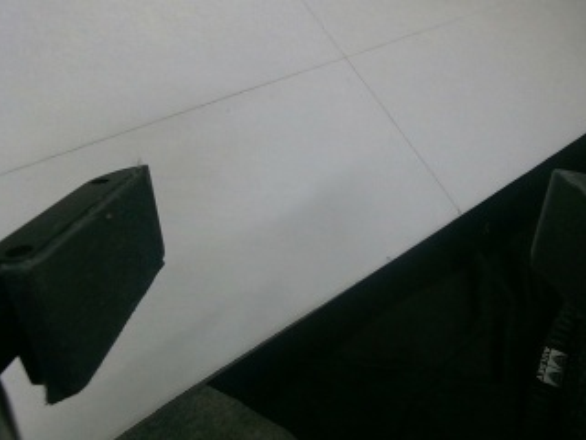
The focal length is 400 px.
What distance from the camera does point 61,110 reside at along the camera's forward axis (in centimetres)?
17.5

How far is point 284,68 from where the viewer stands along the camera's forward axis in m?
0.209

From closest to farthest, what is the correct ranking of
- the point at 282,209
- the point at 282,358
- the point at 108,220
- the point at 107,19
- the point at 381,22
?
the point at 108,220 → the point at 282,358 → the point at 282,209 → the point at 107,19 → the point at 381,22

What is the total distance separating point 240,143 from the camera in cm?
18.6

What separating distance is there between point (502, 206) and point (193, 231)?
166mm

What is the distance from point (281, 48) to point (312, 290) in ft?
0.432

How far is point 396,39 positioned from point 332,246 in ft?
0.470

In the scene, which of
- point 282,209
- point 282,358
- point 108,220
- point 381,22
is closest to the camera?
point 108,220

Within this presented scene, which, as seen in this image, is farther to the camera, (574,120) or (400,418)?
(574,120)

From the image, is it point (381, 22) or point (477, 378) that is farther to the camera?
point (381, 22)

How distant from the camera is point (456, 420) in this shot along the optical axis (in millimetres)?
195

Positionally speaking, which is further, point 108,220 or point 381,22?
point 381,22

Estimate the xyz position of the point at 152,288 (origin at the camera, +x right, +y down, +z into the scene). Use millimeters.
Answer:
(-52, 26, 153)

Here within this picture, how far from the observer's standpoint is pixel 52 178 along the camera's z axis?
162 mm

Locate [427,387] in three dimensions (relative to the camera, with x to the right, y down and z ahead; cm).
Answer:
(6.6, 8.2, 19.0)

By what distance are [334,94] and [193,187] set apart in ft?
0.298

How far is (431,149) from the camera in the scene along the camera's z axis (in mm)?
209

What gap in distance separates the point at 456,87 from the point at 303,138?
0.355ft

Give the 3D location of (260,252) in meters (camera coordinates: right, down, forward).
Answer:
(-0.013, 0.013, 0.168)

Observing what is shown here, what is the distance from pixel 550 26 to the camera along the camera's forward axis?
27.7cm

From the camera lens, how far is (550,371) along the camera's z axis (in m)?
0.200

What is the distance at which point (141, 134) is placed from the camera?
17.8cm

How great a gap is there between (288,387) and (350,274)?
53mm
